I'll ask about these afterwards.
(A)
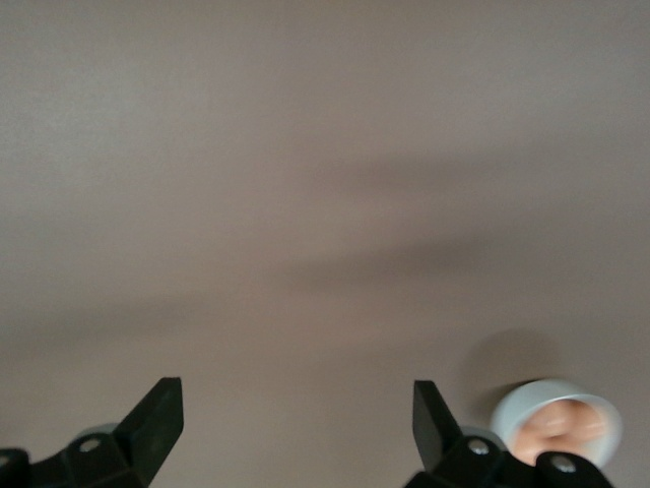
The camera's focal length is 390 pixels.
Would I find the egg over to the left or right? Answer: right
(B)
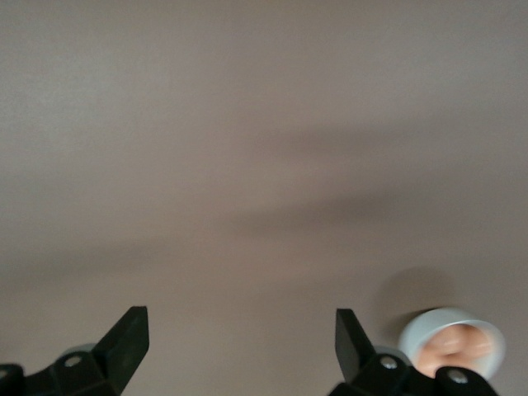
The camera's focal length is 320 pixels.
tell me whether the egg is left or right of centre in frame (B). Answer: right
